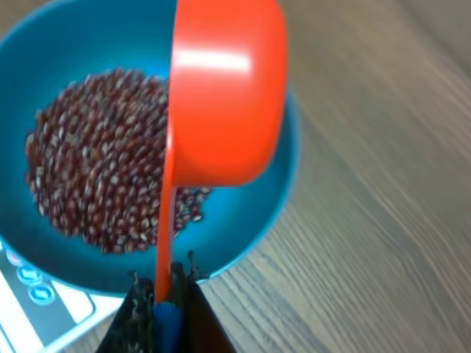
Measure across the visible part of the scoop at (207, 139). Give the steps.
True size ≈ 2.9 cm
Opposite edges: (167, 137), (276, 145)
Size in the image = sqrt((276 - 167)^2 + (145 - 137)^2) = 109 px
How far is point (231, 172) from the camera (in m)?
0.107
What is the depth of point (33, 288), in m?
0.247
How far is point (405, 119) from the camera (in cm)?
33.4
